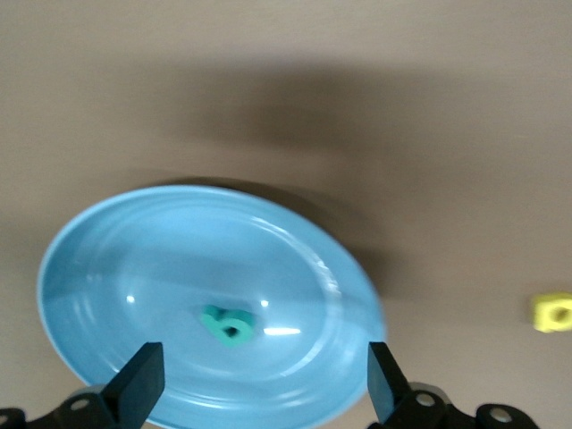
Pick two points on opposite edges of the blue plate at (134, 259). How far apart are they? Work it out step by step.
True size ≈ 18.8 cm
Edges: (38, 307), (380, 307)
Size in the image = 380 - 38 = 342 px
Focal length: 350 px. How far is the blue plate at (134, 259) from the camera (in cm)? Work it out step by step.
Depth = focal length · true size / size in the image = 350 · 18.8 / 342 = 19.2 cm
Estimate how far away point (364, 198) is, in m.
0.180
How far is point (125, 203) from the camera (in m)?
0.169
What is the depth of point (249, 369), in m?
0.240
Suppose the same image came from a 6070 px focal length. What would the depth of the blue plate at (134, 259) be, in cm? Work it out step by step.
Depth = focal length · true size / size in the image = 6070 · 18.8 / 342 = 333.7 cm
